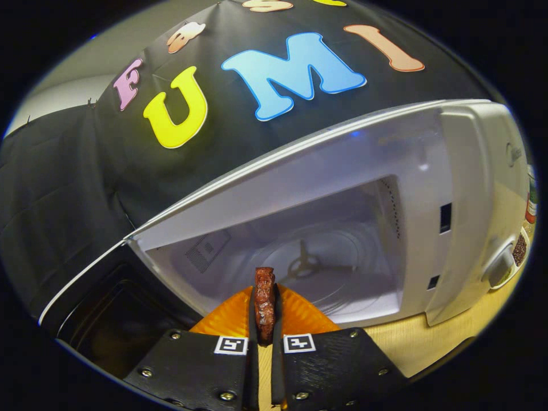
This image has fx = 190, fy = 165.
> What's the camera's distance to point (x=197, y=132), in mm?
~518 millimetres
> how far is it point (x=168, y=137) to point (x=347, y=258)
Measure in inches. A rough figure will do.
~27 inches
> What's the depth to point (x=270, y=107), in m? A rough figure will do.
~0.44 metres
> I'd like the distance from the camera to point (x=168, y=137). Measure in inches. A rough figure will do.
~22 inches
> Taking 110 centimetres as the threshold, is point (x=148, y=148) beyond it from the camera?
no
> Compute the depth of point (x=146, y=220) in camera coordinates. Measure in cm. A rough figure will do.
~72 centimetres
